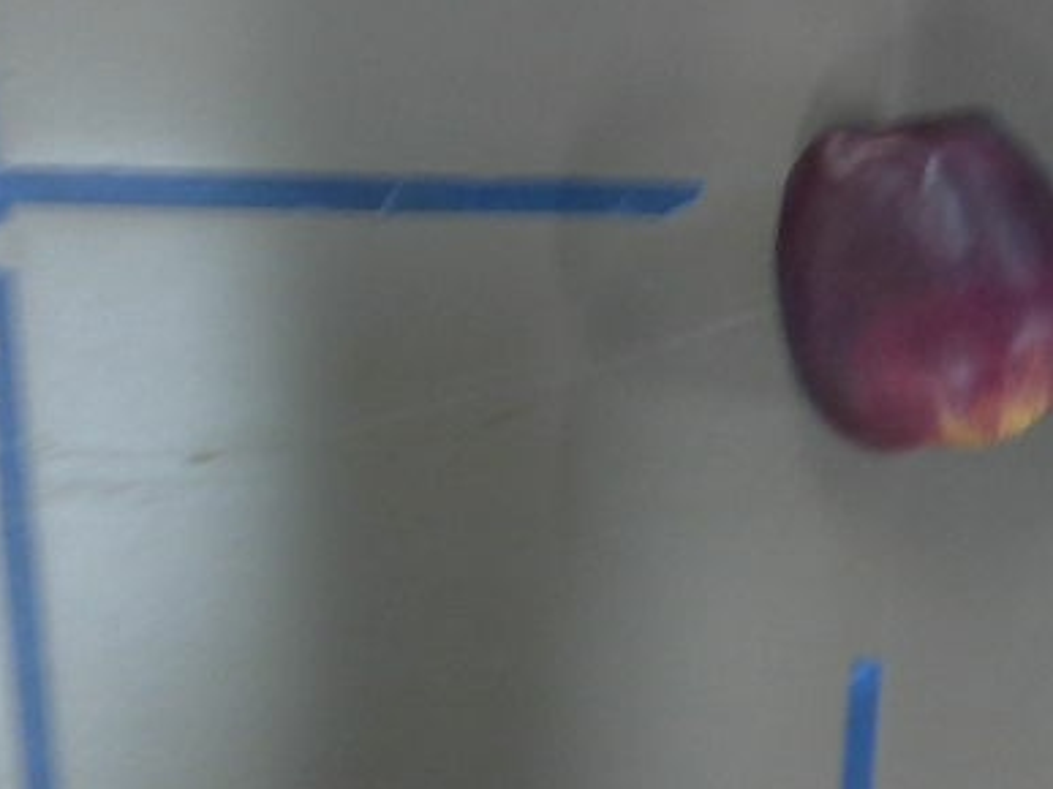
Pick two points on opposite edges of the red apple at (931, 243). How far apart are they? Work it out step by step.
Real size ≈ 7.8 cm
Edges: (918, 123), (953, 447)
Size in the image = sqrt((953 - 918)^2 + (447 - 123)^2) = 326 px
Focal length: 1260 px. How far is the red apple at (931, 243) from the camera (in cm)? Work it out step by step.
Depth = focal length * real size / size in the image = 1260 * 7.8 / 326 = 30.1 cm
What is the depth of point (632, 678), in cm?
37.1
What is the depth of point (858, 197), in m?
0.299
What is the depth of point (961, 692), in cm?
38.2
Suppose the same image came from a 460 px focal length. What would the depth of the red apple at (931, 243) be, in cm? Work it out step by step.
Depth = focal length * real size / size in the image = 460 * 7.8 / 326 = 11.0 cm
